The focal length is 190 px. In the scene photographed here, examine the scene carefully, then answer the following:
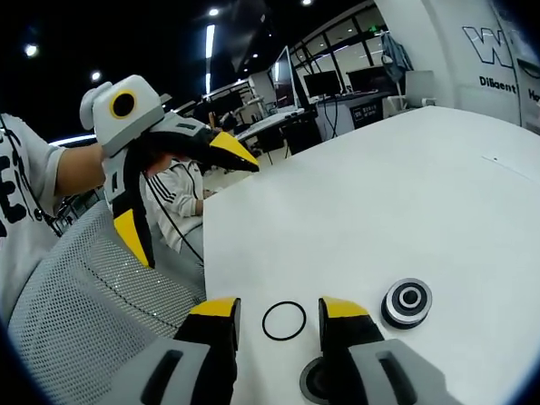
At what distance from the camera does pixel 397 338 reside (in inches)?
3.80

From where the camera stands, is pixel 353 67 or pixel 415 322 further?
pixel 353 67

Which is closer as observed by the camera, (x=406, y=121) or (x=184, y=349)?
(x=184, y=349)

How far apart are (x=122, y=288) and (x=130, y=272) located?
0.024 m

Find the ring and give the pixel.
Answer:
[283,320]

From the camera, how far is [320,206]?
0.960 ft

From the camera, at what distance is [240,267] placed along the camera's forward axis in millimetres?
242

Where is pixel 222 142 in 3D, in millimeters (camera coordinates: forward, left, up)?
(153, 40, 51)

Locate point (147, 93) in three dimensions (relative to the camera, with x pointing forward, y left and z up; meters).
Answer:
(0.140, 0.122, 0.109)

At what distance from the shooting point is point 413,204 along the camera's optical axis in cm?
20.9

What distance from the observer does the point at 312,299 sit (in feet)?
0.540

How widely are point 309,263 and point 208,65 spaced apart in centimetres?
466.8

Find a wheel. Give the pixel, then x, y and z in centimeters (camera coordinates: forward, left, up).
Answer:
(406, 301), at (10.5, -10.4, -7.5)

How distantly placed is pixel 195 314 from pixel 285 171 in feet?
1.398

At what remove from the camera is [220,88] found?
471.5 centimetres

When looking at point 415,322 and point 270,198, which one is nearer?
point 415,322

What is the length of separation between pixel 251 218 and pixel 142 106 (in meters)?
0.251

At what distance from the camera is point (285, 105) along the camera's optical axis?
2.331 feet

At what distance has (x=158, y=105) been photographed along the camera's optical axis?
156 mm
